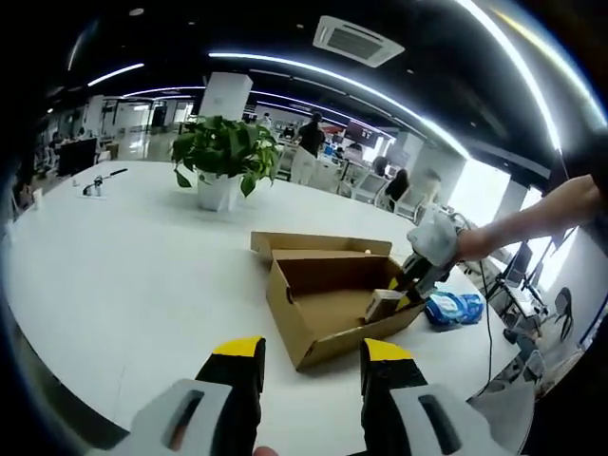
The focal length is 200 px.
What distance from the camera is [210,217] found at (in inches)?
21.14

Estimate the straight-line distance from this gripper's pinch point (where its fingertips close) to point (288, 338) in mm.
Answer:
174

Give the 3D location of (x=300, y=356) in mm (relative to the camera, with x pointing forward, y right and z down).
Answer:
(238, -16, 146)

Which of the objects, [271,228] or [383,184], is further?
[383,184]

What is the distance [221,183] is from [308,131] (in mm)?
2409

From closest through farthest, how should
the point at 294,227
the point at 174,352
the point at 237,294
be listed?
the point at 174,352 < the point at 237,294 < the point at 294,227

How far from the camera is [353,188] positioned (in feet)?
8.57

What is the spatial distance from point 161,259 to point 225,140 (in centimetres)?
32.4

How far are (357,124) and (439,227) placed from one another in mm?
3282

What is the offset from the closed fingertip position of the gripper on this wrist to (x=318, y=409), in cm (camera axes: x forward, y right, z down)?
(8.2, 1.1, 17.1)

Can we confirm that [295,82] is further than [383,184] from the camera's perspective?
Yes

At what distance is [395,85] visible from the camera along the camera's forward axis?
2677 mm

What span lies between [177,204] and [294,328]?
0.56 meters

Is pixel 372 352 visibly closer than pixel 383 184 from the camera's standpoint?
Yes

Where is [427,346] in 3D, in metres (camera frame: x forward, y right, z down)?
(0.356, 0.256, 0.222)

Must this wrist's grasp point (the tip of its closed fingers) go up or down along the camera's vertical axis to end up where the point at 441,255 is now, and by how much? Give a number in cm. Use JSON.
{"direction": "up", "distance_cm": 3.8}

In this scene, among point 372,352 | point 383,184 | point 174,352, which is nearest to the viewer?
point 372,352

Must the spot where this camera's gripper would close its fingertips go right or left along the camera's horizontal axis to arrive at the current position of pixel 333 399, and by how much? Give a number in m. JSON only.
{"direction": "right", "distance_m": 0.033}

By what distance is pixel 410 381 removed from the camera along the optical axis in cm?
6.1

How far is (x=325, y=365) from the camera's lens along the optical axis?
274 mm

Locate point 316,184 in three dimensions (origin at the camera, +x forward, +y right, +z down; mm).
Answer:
(3079, 63, -994)

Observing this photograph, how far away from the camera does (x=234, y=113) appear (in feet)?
13.51

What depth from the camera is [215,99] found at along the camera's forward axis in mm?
3673

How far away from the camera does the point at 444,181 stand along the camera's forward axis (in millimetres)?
4353

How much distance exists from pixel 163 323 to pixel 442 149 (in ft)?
21.12

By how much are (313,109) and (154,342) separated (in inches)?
257.91

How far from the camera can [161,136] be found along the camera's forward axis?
355.3 centimetres
